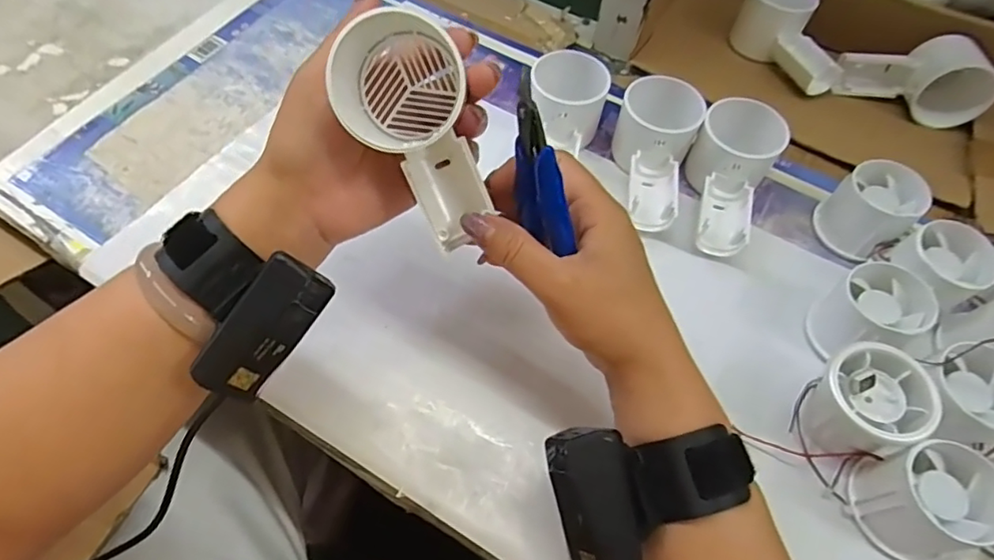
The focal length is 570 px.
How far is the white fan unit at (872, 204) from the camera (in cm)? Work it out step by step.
Endpoints: (832, 251), (914, 170)
Real span ≈ 8.4 cm
Apparent span = √((914 - 832)² + (251 - 170)²) = 115 px
Distance = focal length × real span / apparent span = 570 × 8.4 / 115 = 41.6 cm
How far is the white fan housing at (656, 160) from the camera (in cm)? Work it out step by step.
Endpoints: (678, 78), (636, 228)
Real span ≈ 11.7 cm
Apparent span = √((678 - 636)² + (228 - 78)²) = 156 px
Distance = focal length × real span / apparent span = 570 × 11.7 / 156 = 42.8 cm
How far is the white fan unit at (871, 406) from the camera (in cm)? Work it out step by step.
Endpoints: (801, 407), (942, 407)
Real span ≈ 8.1 cm
Apparent span = 942 - 801 = 141 px
Distance = focal length × real span / apparent span = 570 × 8.1 / 141 = 32.7 cm
